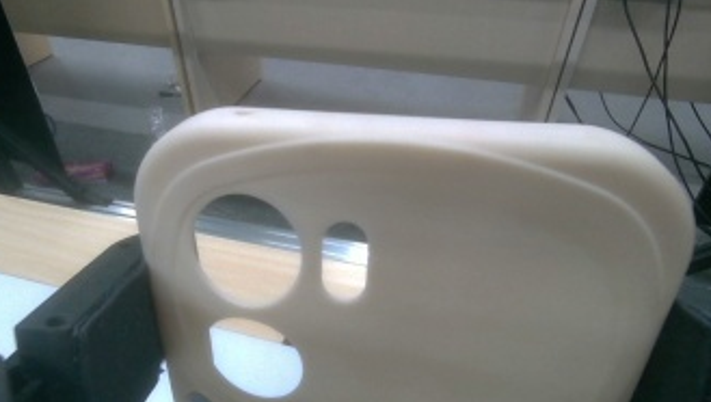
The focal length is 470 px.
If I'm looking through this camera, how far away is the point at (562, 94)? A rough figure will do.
137 cm.
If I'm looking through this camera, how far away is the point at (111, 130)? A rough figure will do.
175 cm.
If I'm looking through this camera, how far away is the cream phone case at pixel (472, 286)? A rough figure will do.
7 cm.
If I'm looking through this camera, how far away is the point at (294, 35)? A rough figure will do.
146 cm.
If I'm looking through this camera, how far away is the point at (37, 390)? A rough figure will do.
6 cm.
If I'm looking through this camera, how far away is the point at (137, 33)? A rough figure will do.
156 cm.
